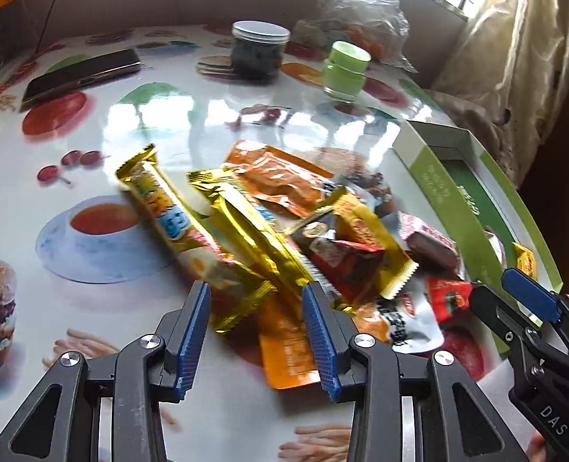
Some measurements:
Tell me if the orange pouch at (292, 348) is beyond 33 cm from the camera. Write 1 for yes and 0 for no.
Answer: 0
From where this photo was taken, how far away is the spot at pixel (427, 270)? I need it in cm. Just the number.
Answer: 19.6
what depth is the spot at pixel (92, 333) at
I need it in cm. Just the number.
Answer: 11.6
